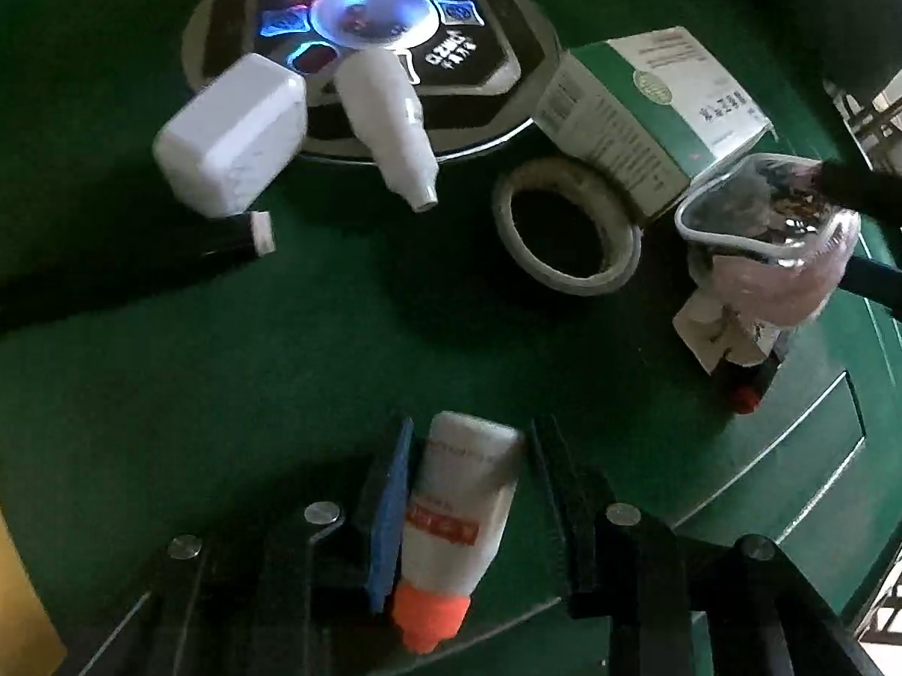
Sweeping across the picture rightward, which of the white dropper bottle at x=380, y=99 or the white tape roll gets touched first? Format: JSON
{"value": "the white dropper bottle"}
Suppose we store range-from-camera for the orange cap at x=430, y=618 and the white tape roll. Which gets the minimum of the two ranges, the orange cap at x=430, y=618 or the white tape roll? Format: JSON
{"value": "the orange cap"}
